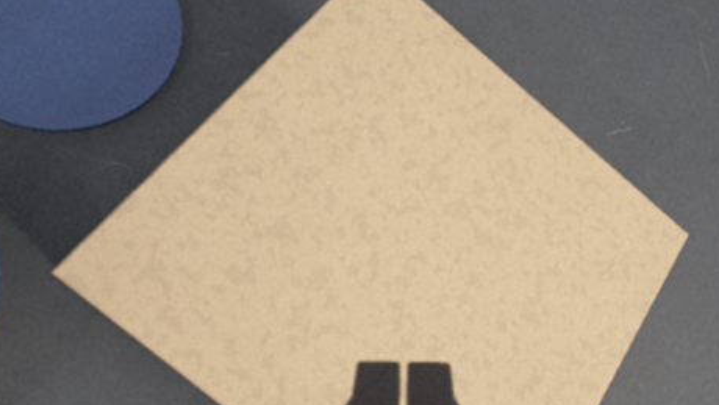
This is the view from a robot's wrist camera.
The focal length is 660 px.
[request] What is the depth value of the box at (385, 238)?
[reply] 216mm
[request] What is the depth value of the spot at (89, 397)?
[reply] 248mm
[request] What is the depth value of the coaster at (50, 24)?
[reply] 273mm
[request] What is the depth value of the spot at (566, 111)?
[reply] 330mm
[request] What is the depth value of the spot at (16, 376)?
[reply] 244mm
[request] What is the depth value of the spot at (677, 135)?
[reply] 345mm
